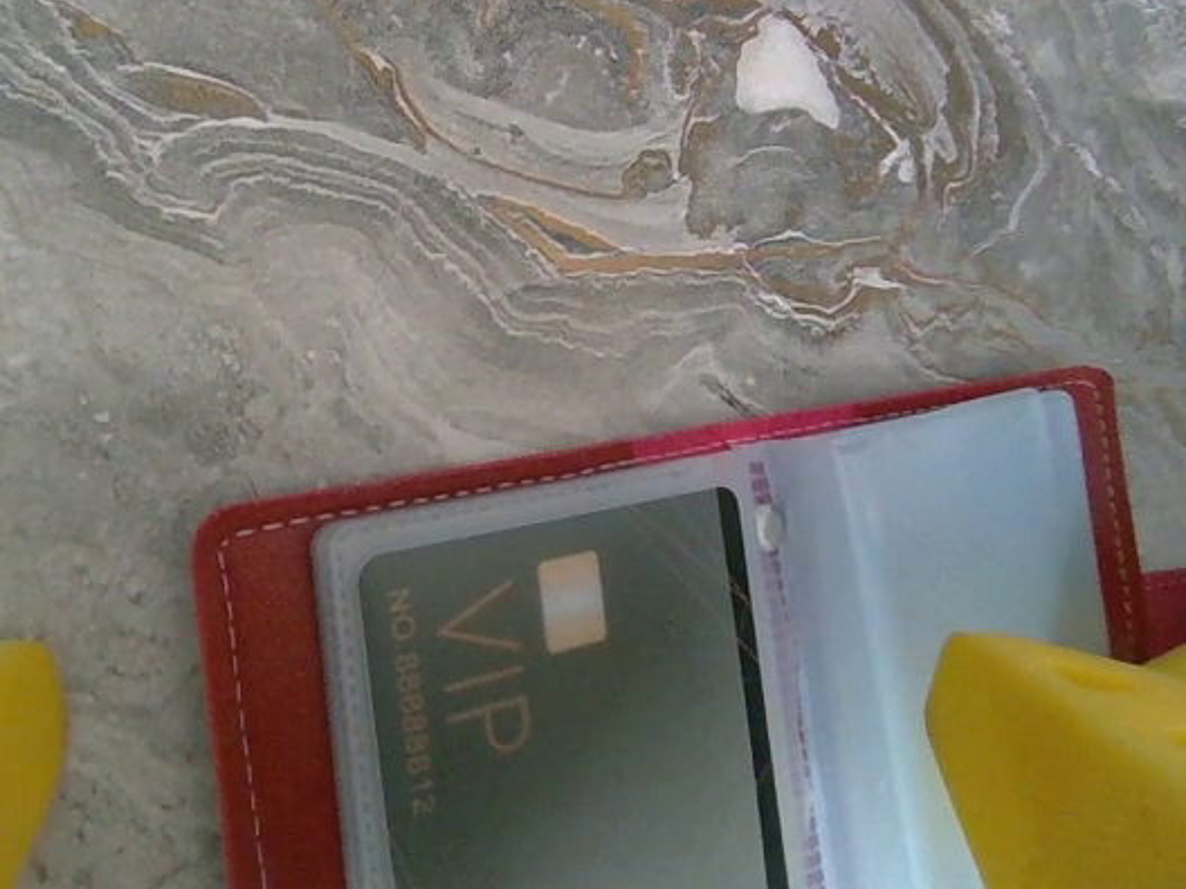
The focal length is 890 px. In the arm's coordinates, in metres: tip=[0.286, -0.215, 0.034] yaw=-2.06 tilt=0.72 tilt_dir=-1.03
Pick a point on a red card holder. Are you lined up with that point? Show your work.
Red card holder: at (254, 546)
Going straight down, the gripper lands at: (455, 666)
Offset right in the picture ≈ -0.022 m
Offset up in the picture ≈ 0.014 m
Picture right, in the arm's axes = (cos(yaw), sin(yaw)) = (cos(-2.06), sin(-2.06)) = (-0.470, -0.883)
Picture up, in the arm's axes = (-sin(yaw), cos(yaw)) = (0.883, -0.470)
Move = offset right × picture right + offset up × picture up = -0.022 × (-0.470, -0.883) + 0.014 × (0.883, -0.470) = (0.023, 0.013) m
Goal = tip + move = (0.286, -0.215) + (0.023, 0.013) = (0.309, -0.202) m
Length of the move = √(0.023² + 0.013²) = 0.026 m
Lined up (within 0.02 m)? 0.026 ≥ 0.02, so no
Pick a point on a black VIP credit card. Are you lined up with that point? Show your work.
Black VIP credit card: at (564, 681)
Going straight down, the gripper lands at: (455, 666)
Offset right in the picture ≈ 0.015 m
Offset up in the picture ≈ -0.002 m
Picture right, in the arm's axes = (cos(yaw), sin(yaw)) = (cos(-2.06), sin(-2.06)) = (-0.470, -0.883)
Picture up, in the arm's axes = (-sin(yaw), cos(yaw)) = (0.883, -0.470)
Move = offset right × picture right + offset up × picture up = 0.015 × (-0.470, -0.883) + (-0.002) × (0.883, -0.470) = (-0.009, -0.012) m
Goal = tip + move = (0.286, -0.215) + (-0.009, -0.012) = (0.277, -0.227) m
Length of the move = √((-0.009)² + (-0.012)²) = 0.015 m
Lined up (within 0.02 m)? 0.015 < 0.02, so yes
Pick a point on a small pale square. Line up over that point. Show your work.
Small pale square: at (569, 580)
Going straight down, the gripper lands at: (455, 666)
Offset right in the picture ≈ 0.015 m
Offset up in the picture ≈ 0.009 m
Picture right, in the arm's axes = (cos(yaw), sin(yaw)) = (cos(-2.06), sin(-2.06)) = (-0.470, -0.883)
Picture up, in the arm's axes = (-sin(yaw), cos(yaw)) = (0.883, -0.470)
Move = offset right × picture right + offset up × picture up = 0.015 × (-0.470, -0.883) + 0.009 × (0.883, -0.470) = (0.001, -0.017) m
Goal = tip + move = (0.286, -0.215) + (0.001, -0.017) = (0.287, -0.232) m
Length of the move = √(0.001² + (-0.017)²) = 0.017 m
Lined up to begin with (within 0.02 m)? 0.017 < 0.02, so yes
